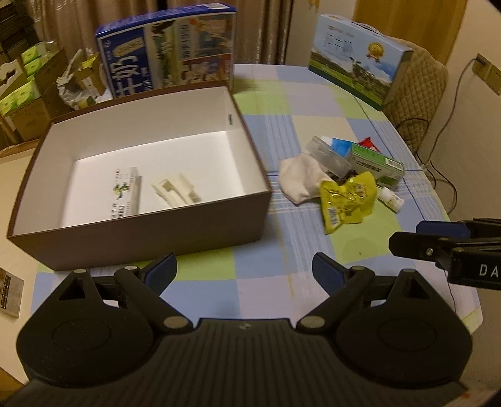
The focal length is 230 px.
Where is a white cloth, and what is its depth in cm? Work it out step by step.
Location: (297, 178)
Opposite edges: (282, 192), (319, 163)
Apparent span = sqrt((319 - 282)**2 + (192 - 163)**2) = 47 px
Physical span ~ 7.6 cm
Distance from the camera = focal length * physical span / apparent span = 230 * 7.6 / 47 = 37.2 cm
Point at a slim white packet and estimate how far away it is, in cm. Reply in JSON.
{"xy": [125, 194], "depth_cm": 33.1}
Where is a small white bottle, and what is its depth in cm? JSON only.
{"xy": [390, 199], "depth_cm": 36.1}
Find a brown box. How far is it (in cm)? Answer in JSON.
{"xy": [141, 225], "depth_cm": 22.5}
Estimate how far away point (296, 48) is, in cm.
117.6
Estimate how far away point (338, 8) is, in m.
0.601
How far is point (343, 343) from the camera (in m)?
0.048
